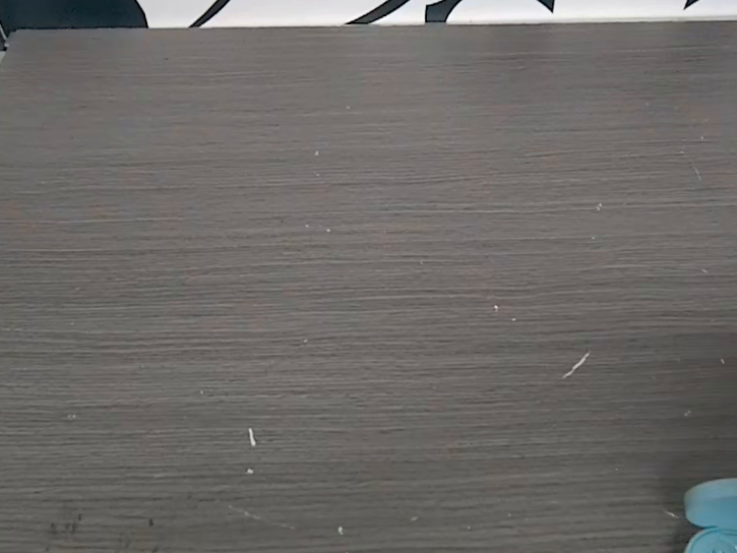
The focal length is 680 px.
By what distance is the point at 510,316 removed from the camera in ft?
1.367

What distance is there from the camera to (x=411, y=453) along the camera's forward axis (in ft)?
1.184

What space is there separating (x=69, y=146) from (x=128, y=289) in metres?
0.152

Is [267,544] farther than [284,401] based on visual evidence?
No

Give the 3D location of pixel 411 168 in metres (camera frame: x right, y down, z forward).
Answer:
(0.031, -0.074, 0.498)

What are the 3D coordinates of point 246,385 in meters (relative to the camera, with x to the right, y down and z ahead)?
(-0.069, 0.058, 0.385)

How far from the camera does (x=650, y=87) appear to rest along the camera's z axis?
0.558 meters

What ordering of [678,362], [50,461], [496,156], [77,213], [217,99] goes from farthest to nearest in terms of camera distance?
[217,99] → [496,156] → [77,213] → [678,362] → [50,461]

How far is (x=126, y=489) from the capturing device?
34.8 cm

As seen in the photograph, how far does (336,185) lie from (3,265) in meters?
0.229

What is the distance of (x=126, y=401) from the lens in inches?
14.91

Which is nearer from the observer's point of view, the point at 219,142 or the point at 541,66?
the point at 219,142

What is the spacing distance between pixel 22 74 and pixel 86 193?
0.167 metres

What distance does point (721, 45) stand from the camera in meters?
0.596

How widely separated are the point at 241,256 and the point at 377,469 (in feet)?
0.540

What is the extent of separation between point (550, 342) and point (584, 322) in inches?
1.04

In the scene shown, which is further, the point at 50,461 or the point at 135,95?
the point at 135,95

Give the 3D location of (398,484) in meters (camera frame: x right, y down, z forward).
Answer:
(0.015, 0.099, 0.351)

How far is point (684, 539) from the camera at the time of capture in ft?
1.105

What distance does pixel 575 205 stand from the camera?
18.67 inches

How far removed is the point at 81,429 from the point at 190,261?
4.78 inches

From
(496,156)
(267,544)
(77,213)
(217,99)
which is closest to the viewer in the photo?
(267,544)

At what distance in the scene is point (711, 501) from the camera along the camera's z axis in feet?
1.005
